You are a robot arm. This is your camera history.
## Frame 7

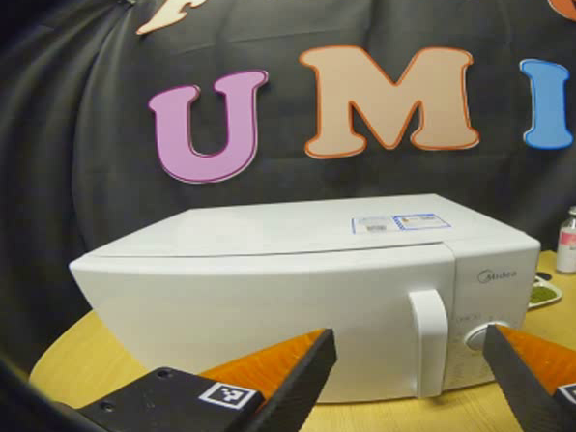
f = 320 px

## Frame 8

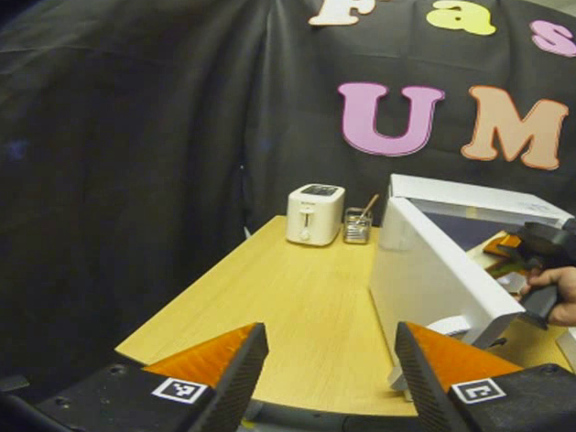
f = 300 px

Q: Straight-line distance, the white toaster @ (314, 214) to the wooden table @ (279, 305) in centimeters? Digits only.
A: 30.6
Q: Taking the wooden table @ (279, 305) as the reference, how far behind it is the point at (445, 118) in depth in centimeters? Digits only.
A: 18.2
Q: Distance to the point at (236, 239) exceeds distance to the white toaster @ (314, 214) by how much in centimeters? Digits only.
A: 28.4
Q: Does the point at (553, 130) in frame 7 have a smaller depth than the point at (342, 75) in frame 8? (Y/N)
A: Y
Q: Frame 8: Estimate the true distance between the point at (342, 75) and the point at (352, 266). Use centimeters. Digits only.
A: 64.2
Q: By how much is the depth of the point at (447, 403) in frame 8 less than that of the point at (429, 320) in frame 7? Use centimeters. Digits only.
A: 11.3
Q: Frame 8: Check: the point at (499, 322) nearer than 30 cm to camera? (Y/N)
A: Y
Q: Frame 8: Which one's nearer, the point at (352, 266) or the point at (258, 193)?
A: point at (352, 266)
